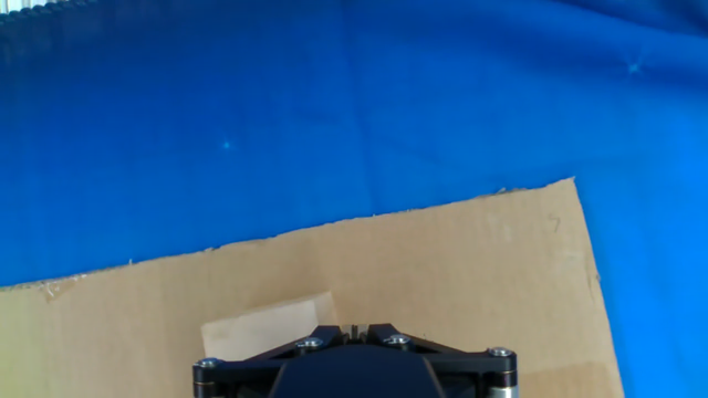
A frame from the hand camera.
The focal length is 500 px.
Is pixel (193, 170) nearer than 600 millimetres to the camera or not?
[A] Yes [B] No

A

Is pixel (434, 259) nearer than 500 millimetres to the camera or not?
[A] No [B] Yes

B

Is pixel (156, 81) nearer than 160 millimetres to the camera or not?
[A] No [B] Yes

A

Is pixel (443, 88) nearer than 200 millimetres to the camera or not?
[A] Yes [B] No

B

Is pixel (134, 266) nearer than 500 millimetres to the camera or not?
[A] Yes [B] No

A

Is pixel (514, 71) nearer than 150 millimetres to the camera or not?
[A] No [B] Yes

A

